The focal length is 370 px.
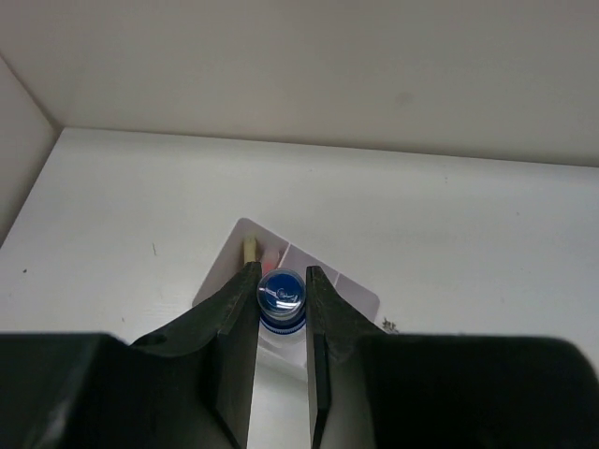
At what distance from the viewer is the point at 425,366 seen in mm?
32

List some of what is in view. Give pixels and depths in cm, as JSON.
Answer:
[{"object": "blue-capped tube", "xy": [282, 297], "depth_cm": 12.5}]

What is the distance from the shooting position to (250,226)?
328 millimetres

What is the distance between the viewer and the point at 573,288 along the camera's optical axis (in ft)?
1.415

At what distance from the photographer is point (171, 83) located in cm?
46.2

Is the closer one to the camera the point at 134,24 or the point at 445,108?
the point at 134,24

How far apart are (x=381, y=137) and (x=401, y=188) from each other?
0.078 meters

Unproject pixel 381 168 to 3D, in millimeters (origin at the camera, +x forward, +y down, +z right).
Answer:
(514, -86, 120)

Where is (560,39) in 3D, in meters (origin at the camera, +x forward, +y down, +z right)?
(0.374, -0.197, 0.273)

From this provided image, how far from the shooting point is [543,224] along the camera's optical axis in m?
0.474

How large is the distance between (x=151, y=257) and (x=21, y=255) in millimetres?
161

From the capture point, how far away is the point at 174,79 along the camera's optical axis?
45.6 centimetres

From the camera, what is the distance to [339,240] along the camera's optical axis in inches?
18.12

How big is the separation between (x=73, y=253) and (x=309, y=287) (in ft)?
1.408

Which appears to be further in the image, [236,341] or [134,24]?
[134,24]

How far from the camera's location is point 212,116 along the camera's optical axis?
1.653 ft

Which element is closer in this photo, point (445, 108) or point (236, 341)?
point (236, 341)

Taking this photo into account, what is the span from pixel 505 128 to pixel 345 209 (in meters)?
0.240
